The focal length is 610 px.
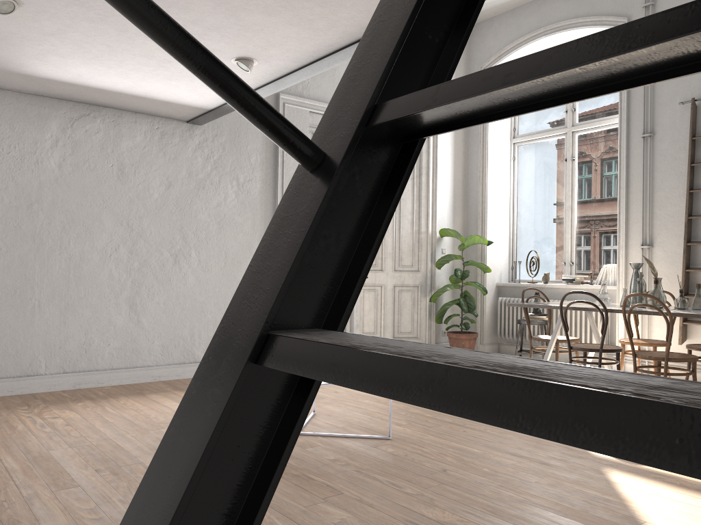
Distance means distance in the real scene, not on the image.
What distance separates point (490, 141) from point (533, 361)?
802 centimetres

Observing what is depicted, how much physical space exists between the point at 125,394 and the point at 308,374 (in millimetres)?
5022

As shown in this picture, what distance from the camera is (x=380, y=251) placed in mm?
7683

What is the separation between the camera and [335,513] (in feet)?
8.48

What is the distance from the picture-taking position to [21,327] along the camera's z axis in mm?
4962

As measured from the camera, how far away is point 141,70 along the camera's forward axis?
436 centimetres

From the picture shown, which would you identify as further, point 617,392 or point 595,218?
point 595,218

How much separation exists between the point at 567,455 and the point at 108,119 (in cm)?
456

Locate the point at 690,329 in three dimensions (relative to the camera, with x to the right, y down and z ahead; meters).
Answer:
(3.33, 0.61, 5.94)

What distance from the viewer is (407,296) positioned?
7.77m

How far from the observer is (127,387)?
5.28 m

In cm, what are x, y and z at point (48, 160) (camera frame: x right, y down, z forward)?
(-253, -90, 508)

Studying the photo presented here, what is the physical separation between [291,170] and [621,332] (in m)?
3.94

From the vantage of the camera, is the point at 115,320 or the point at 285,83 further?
the point at 115,320

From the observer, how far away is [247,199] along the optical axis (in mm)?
6221

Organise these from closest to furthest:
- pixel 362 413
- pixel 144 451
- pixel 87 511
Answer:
pixel 87 511 → pixel 144 451 → pixel 362 413

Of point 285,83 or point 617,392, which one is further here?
point 285,83

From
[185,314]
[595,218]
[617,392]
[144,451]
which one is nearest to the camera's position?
[617,392]

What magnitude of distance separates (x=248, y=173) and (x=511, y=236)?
3825mm

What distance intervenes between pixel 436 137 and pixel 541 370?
7.78m

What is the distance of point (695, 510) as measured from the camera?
268 cm

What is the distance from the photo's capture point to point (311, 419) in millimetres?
4252

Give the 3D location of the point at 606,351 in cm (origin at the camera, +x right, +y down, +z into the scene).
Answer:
(206, 68, 490)
